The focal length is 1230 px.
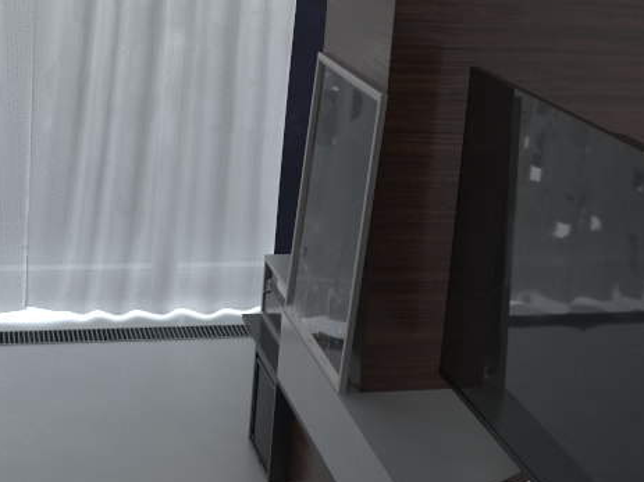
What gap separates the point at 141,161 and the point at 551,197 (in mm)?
2271

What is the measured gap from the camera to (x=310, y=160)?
3.18m

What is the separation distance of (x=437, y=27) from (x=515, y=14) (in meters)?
0.19

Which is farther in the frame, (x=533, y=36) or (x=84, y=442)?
(x=84, y=442)

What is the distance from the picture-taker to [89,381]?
398cm

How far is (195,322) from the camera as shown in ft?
14.8

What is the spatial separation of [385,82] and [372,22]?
0.17 metres

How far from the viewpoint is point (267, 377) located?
3498mm

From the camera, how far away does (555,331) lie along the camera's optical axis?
2.29 metres

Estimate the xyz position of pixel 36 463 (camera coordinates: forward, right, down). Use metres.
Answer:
(3.48, -0.78, 0.60)

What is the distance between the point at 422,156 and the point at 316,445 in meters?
0.77

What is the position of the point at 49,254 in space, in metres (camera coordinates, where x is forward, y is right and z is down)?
(4.34, -0.96, 0.05)

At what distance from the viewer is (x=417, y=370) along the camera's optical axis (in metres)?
2.93

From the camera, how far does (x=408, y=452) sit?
2.66 meters

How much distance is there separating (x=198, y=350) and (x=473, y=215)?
186 cm

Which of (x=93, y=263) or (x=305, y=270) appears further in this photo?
(x=93, y=263)

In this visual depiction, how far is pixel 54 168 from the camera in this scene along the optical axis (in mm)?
4256

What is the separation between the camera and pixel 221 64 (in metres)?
4.26

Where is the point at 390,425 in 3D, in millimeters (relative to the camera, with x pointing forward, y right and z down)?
(2763, 146, 393)

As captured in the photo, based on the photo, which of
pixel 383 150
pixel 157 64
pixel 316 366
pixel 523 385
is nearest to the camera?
pixel 523 385

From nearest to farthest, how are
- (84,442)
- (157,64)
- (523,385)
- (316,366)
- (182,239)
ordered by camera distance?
(523,385) → (316,366) → (84,442) → (157,64) → (182,239)

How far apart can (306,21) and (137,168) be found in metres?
0.79

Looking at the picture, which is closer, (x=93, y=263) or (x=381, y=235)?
(x=381, y=235)
